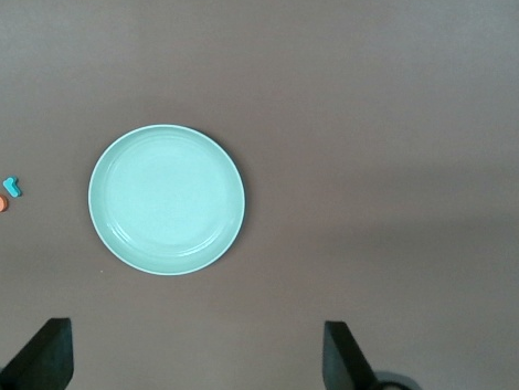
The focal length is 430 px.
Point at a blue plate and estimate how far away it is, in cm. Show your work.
Location: (167, 190)
Edge pixels: (88, 199), (244, 199)
Apparent span = 244 − 88 = 156 px
True span ≈ 19.8 cm
Depth = focal length × true span ÷ apparent span = 430 × 19.8 ÷ 156 = 54.6 cm
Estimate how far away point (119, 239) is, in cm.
56.8
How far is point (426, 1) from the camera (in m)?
0.509
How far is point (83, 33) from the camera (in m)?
0.525
